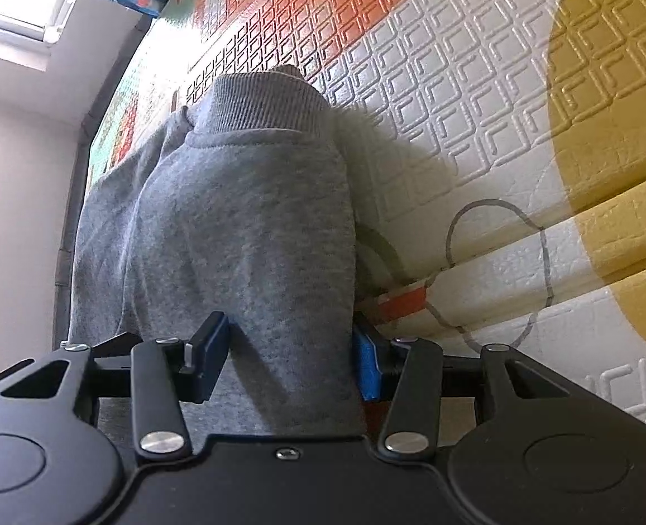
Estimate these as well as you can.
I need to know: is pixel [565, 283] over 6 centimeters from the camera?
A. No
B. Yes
B. Yes
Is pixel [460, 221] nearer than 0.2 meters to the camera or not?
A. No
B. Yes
B. Yes
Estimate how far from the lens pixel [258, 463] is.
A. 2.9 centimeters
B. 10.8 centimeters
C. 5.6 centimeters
C. 5.6 centimeters
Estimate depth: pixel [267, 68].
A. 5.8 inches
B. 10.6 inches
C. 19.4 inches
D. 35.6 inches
B. 10.6 inches
